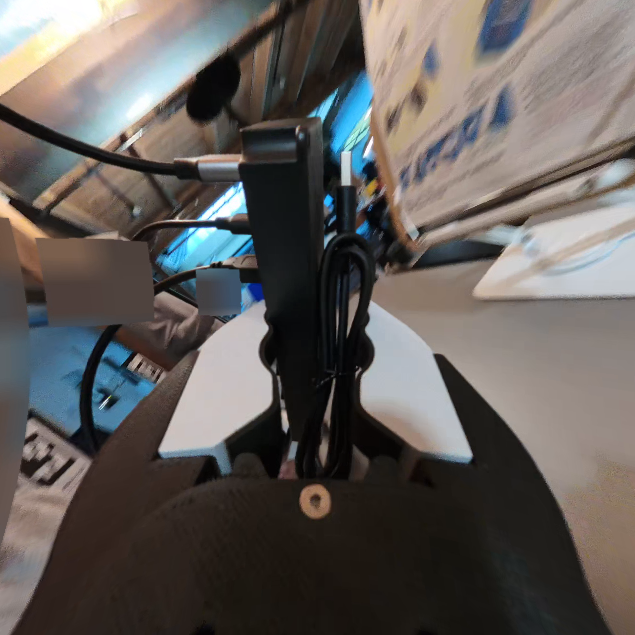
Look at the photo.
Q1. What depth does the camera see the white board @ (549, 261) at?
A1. 0.366 m

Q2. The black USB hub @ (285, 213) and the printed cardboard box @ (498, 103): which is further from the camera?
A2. the printed cardboard box

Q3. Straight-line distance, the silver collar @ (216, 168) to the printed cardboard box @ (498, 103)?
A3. 0.301 m

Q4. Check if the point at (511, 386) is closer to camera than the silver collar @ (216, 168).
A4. no

